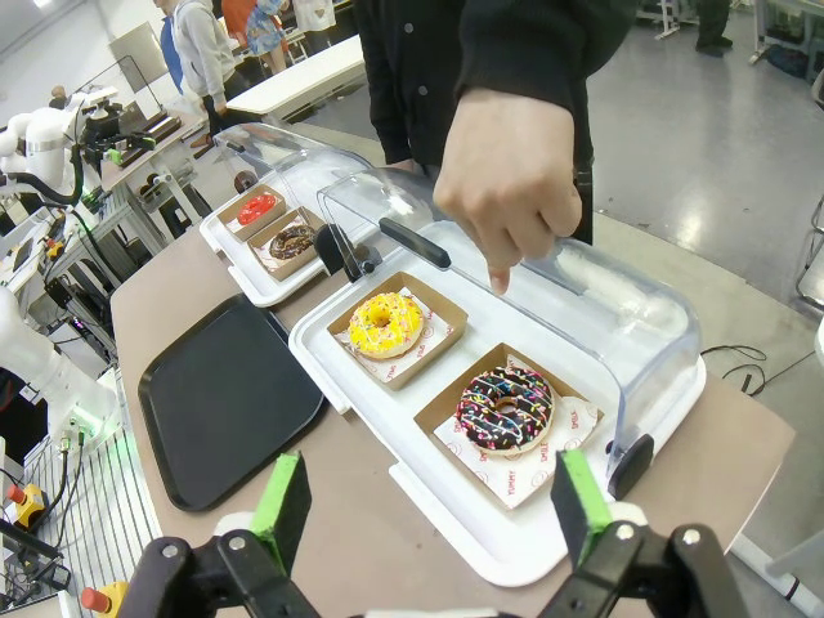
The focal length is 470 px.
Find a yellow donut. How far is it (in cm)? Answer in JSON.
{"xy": [388, 325], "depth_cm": 57.0}
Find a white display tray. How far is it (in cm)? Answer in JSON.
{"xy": [513, 546], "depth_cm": 36.4}
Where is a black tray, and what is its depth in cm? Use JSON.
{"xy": [227, 395], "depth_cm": 66.4}
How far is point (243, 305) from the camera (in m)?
0.786
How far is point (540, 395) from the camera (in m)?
0.426
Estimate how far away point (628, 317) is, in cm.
31.5
